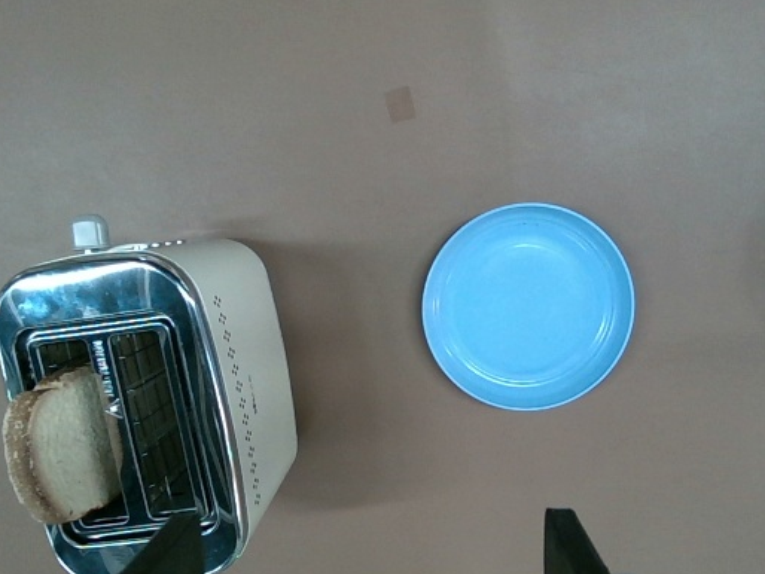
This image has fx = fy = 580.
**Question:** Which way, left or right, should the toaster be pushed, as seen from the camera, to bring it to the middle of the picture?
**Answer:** right

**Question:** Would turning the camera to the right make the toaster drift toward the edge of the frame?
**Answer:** yes

